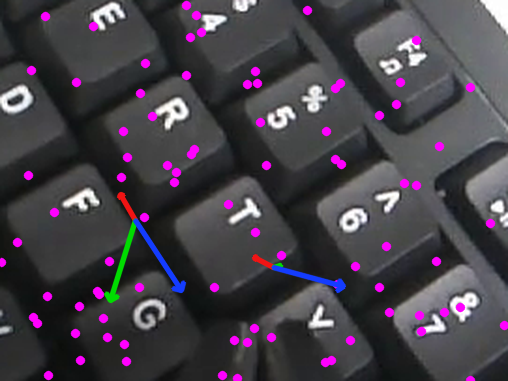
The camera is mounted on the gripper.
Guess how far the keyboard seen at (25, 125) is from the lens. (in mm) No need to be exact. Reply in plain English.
136 millimeters, roughly.

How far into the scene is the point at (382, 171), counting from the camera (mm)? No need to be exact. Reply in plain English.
Roughly 138 millimeters from the viewpoint.

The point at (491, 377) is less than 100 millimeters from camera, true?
nope

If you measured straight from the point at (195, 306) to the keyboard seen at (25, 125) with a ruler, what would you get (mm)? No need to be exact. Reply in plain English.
About 37 millimeters apart.

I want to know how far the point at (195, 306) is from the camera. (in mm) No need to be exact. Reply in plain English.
The depth is 131 millimeters.

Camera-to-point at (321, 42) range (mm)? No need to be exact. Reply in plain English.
About 148 millimeters.

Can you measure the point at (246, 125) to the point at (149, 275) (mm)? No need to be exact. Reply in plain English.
Approximately 27 millimeters.

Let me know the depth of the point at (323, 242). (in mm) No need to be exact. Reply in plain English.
Approximately 135 millimeters.

